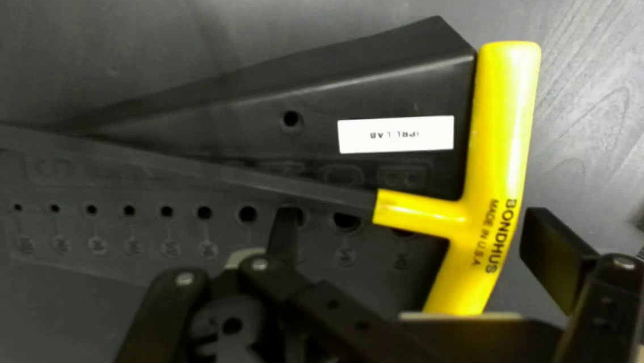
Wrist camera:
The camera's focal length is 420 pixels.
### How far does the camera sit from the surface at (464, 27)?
I'd say 18.4 centimetres.

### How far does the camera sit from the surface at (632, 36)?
I'd say 19.3 centimetres.

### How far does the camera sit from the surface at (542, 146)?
I'd say 20.7 centimetres.

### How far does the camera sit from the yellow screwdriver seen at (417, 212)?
I'd say 14.3 centimetres.

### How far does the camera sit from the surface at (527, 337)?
I'd say 9.0 centimetres.

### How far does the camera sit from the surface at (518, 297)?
I'd say 23.7 centimetres.

